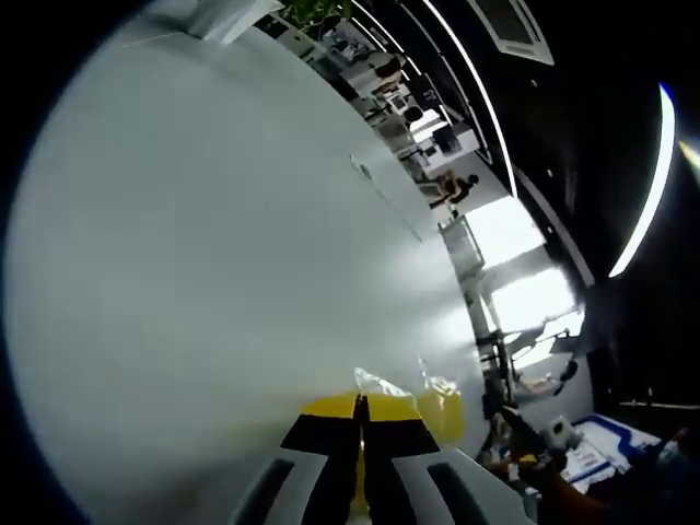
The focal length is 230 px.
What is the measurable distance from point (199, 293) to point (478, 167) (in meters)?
7.162

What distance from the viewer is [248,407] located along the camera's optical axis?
101 mm

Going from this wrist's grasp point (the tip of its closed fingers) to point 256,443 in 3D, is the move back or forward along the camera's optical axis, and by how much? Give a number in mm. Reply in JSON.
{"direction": "back", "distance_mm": 31}

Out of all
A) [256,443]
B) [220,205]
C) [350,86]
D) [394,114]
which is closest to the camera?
[256,443]

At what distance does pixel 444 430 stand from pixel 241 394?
0.701ft

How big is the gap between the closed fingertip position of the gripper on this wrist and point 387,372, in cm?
11.2

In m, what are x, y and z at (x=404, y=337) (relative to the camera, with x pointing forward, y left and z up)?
(0.287, -0.053, -0.066)

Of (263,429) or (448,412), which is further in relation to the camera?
(448,412)

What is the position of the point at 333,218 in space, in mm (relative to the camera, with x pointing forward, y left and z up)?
(251, 32, 76)

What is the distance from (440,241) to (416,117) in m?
2.231

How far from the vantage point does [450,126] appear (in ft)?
8.637

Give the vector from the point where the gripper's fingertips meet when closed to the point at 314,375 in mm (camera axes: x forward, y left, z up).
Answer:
(24, 30, -11)

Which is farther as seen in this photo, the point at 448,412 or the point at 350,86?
the point at 350,86

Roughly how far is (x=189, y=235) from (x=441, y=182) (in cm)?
305.6

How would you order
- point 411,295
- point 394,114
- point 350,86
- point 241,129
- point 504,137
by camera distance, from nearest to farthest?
point 241,129
point 411,295
point 350,86
point 394,114
point 504,137

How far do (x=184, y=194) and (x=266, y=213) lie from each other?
7.0cm

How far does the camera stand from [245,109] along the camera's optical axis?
0.180 m

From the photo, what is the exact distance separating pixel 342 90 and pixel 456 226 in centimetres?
187.5

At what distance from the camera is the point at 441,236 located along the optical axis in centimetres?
100.7

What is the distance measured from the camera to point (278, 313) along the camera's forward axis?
144 mm

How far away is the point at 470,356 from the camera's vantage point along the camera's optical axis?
636 millimetres

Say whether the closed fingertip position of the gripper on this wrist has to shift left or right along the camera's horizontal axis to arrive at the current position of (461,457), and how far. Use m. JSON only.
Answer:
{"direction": "right", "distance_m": 0.035}

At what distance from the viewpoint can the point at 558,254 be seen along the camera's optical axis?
3600 millimetres

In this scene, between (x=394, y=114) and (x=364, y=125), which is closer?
(x=364, y=125)

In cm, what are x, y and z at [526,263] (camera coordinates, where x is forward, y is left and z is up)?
(404.7, -353.0, 48.7)

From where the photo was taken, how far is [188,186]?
0.361 ft

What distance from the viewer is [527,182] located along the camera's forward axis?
3535 mm
